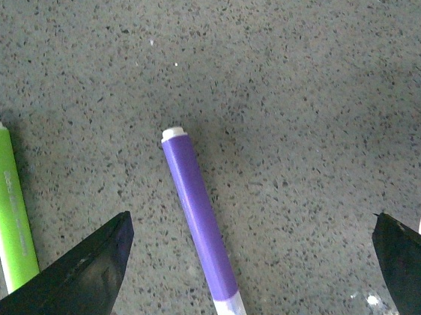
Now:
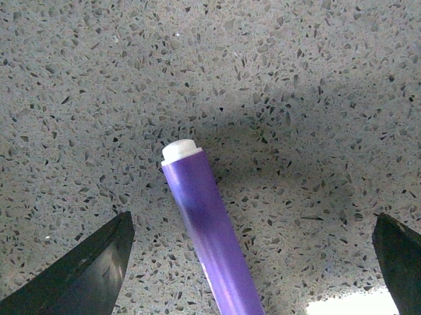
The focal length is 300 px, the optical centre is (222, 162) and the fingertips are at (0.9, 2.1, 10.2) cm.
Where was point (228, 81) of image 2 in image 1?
[205, 94]
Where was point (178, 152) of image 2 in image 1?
[173, 132]
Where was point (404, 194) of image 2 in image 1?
[313, 171]
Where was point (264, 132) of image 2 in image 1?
[227, 127]
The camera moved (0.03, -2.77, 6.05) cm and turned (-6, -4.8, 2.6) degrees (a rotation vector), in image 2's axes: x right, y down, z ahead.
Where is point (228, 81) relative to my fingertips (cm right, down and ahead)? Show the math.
Match in image 1: (205, 94)
Lens distortion: small
With the camera's turn undone = (205, 94) rotated by (6, 4.8, -2.6) degrees = (226, 60)
Disparity in y = 60 - 81 = -21 px
Pixels from centre = 60 - 162 = -102 px
Depth = (focal length * move down - pixels from centre * move ahead) / disparity = (300 * (-2.77) - (-102) * 6.05) / (-21) = (-831 - (-617.1)) / (-21) = -213.9 / (-21) = 10.2 cm
Right of the camera = (x - centre x) * depth / focal length = (228 - 222) * 10.2 / 300 = 0.2 cm
Down from the camera = (y - centre y) * depth / focal length = (81 - 162) * 10.2 / 300 = -2.8 cm
From the fingertips = (right, down, depth) - fingertips = (0.2, -2.8, 10.2) - (0.9, 2.1, 10.2) = (-0.7, -4.9, 0.0) cm
Between the fingers? no
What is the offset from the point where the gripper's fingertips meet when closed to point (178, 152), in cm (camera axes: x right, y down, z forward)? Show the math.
Match in image 1: (173, 132)
Lens distortion: small
With the camera's turn undone = (173, 132) rotated by (6, 4.8, -2.6) degrees = (196, 102)
Disparity in y = 102 - 152 = -50 px
Pixels from centre = 102 - 162 = -60 px
Depth = (focal length * move down - pixels from centre * move ahead) / disparity = (300 * (-2.77) - (-60) * 6.05) / (-50) = (-831 - (-363)) / (-50) = -468 / (-50) = 9.4 cm
Right of the camera = (x - centre x) * depth / focal length = (178 - 222) * 9.4 / 300 = -1.4 cm
Down from the camera = (y - centre y) * depth / focal length = (152 - 162) * 9.4 / 300 = -0.3 cm
From the fingertips = (right, down, depth) - fingertips = (-1.4, -0.3, 9.4) - (0.9, 2.1, 10.2) = (-2.3, -2.4, -0.8) cm
Between the fingers? no
